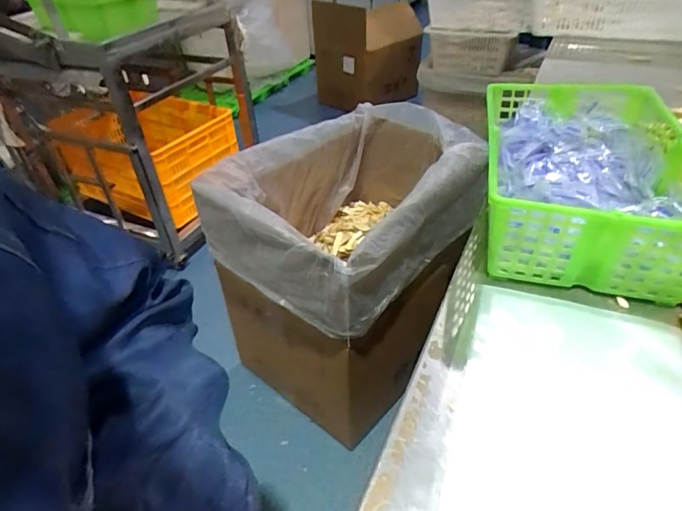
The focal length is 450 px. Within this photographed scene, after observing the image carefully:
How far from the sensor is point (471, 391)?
379 millimetres

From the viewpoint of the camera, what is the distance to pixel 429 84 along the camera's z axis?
78.42 inches

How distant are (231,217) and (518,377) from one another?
64.6 cm

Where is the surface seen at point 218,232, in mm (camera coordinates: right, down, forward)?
(-256, -49, 950)

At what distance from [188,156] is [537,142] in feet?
4.454

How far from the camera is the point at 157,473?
21.5 cm

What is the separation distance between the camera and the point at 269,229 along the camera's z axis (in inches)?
32.35

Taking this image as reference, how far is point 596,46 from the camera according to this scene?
1.068 meters

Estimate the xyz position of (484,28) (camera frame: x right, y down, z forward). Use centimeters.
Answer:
(54.9, -86.7, 173.4)

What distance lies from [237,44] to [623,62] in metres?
1.464

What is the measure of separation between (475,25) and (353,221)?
1013 mm

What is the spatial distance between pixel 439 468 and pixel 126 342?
23.4 cm

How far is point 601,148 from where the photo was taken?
57.4 cm

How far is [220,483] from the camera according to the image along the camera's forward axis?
0.225 m

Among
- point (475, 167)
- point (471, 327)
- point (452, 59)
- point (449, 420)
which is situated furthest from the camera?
point (452, 59)

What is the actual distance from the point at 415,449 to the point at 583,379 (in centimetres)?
15.9

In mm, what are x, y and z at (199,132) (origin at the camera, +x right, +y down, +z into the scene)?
(-540, -470, 1727)

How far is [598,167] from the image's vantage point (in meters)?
0.552

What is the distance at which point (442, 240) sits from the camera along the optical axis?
96.7cm

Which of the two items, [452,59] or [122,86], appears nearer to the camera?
[122,86]

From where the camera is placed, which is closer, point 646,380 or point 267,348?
point 646,380

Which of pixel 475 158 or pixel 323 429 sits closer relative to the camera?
pixel 475 158

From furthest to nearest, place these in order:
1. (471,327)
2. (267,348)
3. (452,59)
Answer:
(452,59)
(267,348)
(471,327)
